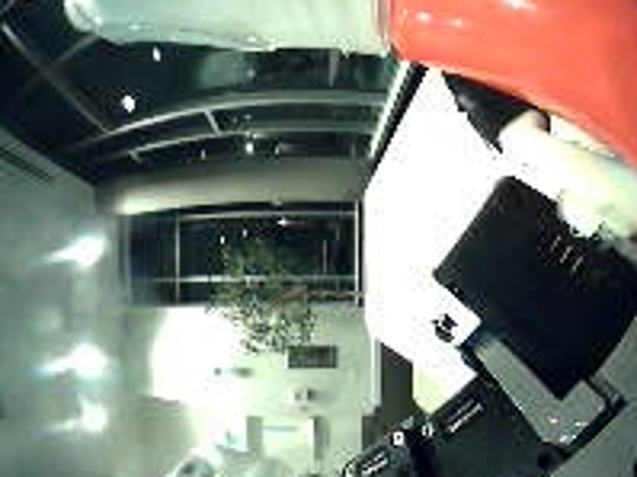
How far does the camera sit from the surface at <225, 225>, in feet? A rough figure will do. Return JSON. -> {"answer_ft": 14}
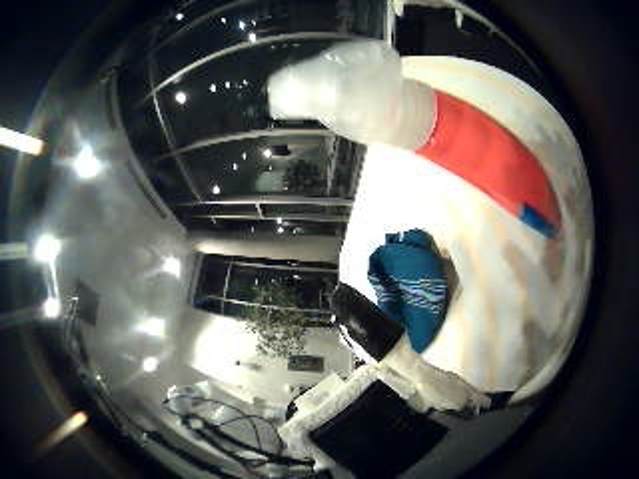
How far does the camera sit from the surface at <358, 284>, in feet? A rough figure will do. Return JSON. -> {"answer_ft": 3}
